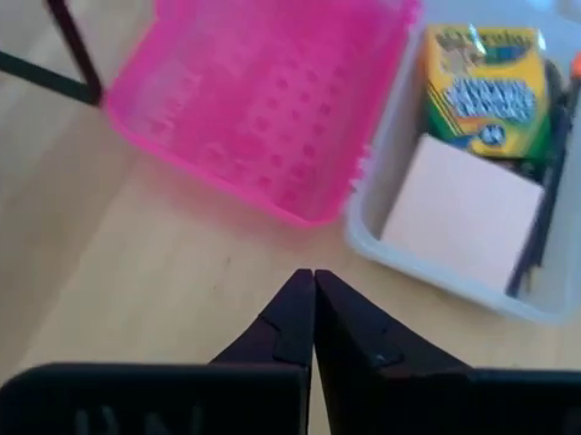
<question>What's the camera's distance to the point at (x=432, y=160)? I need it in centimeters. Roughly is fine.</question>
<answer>The depth is 23 cm.</answer>
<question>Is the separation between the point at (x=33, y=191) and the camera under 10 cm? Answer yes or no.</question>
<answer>no</answer>
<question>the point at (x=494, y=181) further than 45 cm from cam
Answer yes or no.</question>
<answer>no</answer>
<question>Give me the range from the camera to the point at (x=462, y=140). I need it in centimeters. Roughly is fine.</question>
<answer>Looks like 24 cm.</answer>
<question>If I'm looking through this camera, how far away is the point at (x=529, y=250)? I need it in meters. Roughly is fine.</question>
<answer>0.24 m, roughly.</answer>
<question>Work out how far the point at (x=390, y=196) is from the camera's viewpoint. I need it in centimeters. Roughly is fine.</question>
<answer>It's 25 cm away.</answer>
